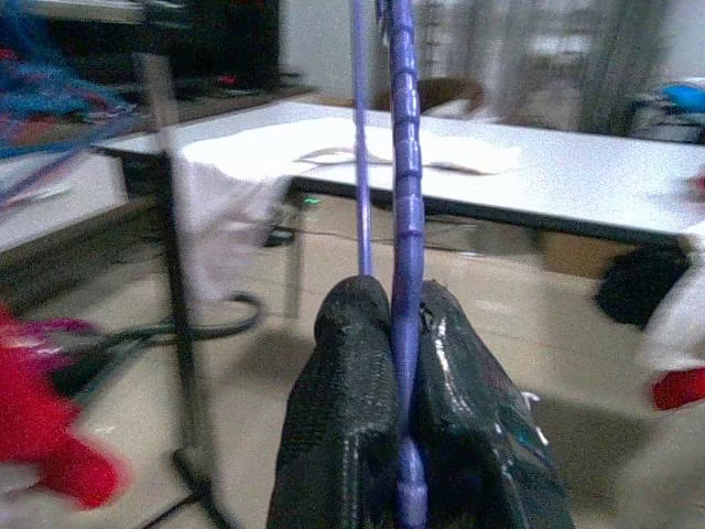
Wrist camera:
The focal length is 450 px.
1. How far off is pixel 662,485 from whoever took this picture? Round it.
82 centimeters
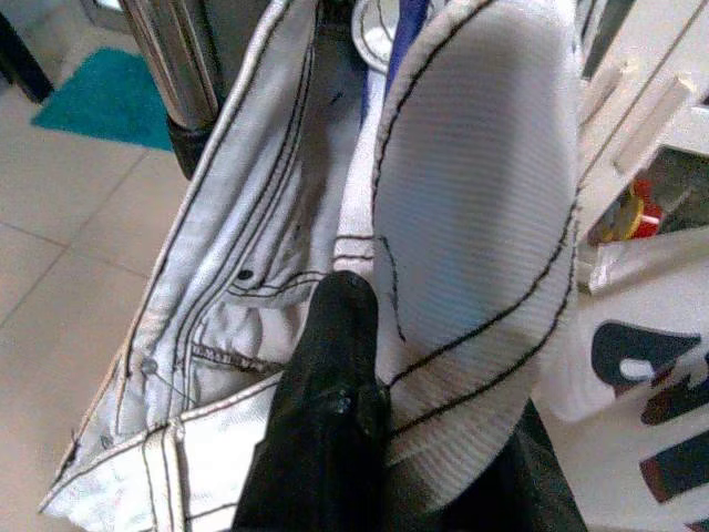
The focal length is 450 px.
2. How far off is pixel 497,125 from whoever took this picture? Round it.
7 centimeters
